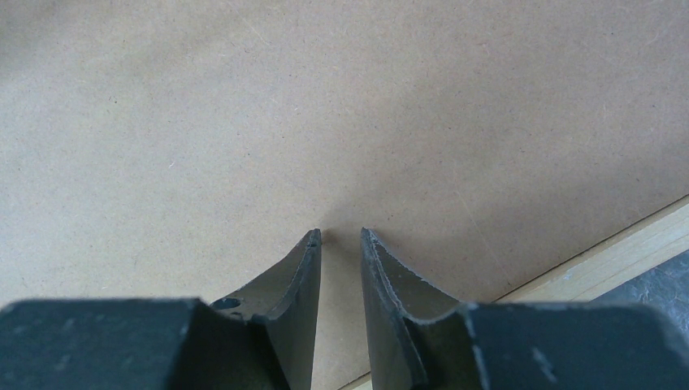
Prompt: Find the distance between the wooden strip seen at [652, 241] and the camera.
Response: 0.136 m

Prompt: What is the lateral distance, with direction, from the gripper tips to the wooden strip seen at [652, 241]?
Response: 0.122 m to the right

